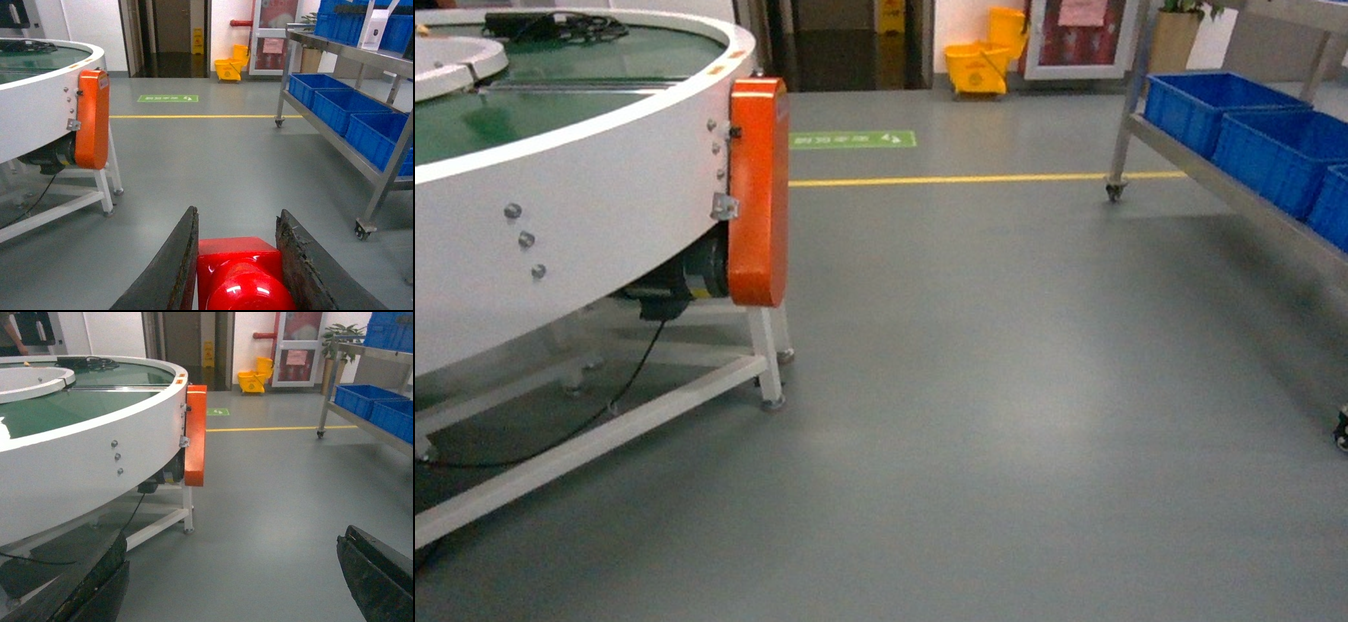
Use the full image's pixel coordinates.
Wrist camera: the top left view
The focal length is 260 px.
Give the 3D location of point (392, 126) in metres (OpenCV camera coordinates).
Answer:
(1.135, -0.216, 1.605)

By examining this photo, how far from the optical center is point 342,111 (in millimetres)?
1582

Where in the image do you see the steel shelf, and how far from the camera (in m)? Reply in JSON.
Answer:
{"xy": [335, 145], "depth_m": 1.603}

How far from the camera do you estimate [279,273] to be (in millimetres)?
82

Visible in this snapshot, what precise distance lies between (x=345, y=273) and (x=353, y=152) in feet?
5.21

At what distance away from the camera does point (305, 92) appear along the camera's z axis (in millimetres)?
2070

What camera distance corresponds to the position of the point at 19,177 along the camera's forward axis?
1.54 m

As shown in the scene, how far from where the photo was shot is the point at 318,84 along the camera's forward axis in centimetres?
237.4

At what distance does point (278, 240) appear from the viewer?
80mm

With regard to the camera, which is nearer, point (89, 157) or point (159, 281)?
point (159, 281)

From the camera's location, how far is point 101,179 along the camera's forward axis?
55.42 inches

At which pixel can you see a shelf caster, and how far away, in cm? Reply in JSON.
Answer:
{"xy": [363, 228], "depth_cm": 136.7}

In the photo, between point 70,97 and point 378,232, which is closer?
point 70,97

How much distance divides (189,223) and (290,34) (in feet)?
8.32

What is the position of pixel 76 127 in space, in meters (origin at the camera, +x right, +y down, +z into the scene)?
(-0.575, -0.147, 1.117)

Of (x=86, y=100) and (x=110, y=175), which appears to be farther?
(x=110, y=175)

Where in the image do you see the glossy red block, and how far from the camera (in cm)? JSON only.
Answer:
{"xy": [240, 274], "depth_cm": 7.8}

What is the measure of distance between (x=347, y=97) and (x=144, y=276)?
2.26m

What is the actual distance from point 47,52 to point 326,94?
6.450ft

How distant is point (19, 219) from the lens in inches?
57.54
